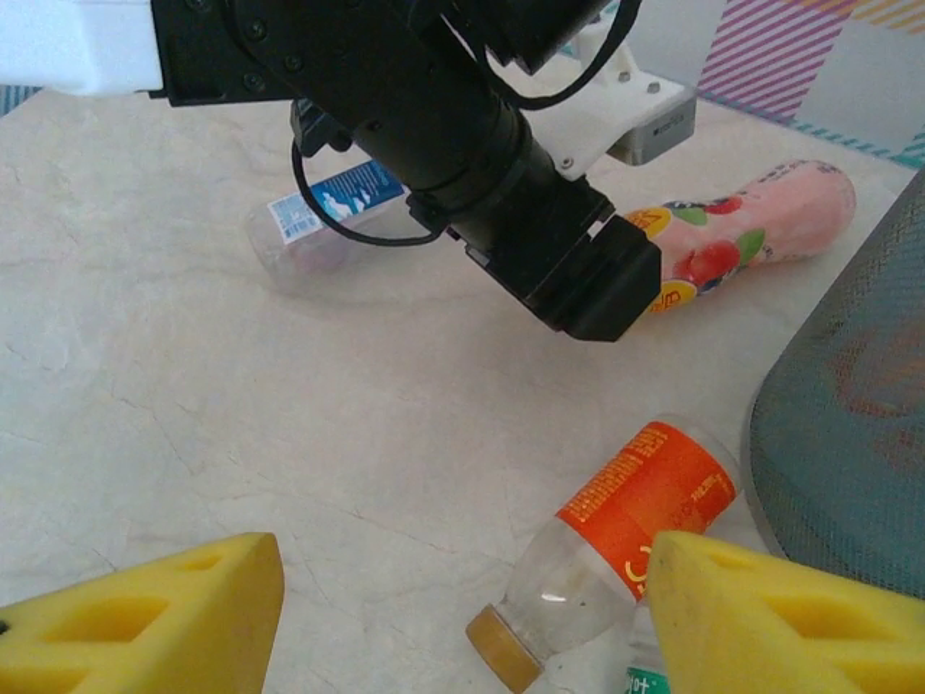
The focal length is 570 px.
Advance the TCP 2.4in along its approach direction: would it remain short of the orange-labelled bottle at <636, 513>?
Yes.
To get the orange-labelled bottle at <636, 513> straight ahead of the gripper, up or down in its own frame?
Go down.
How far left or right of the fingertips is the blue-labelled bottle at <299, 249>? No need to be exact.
From here, 11cm to the left.
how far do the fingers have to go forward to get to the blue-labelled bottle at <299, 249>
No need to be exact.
31cm from the fingertips.
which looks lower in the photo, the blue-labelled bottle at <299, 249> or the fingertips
In the photo, the fingertips appear lower than the blue-labelled bottle at <299, 249>.
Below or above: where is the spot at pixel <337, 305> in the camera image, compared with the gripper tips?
In the camera image, the spot at pixel <337, 305> is above the gripper tips.
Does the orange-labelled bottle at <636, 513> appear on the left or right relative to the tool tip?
Right, that's it.
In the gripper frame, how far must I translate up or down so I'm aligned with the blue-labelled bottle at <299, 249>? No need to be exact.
It's 4cm down.
